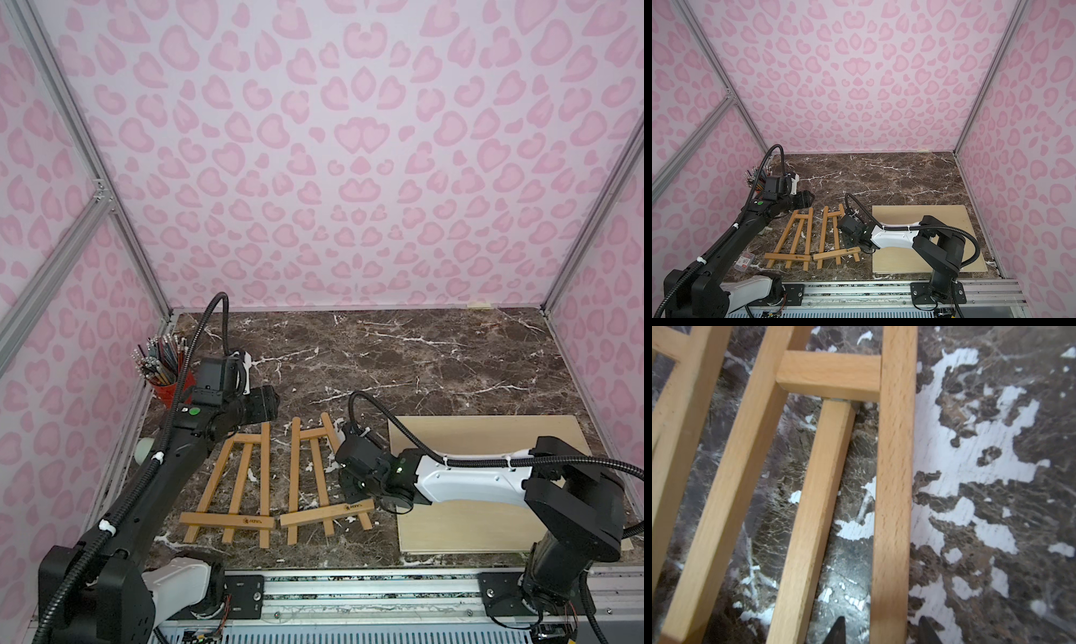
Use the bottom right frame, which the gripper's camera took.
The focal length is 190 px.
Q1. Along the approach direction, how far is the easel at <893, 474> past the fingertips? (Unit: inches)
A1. 1 in

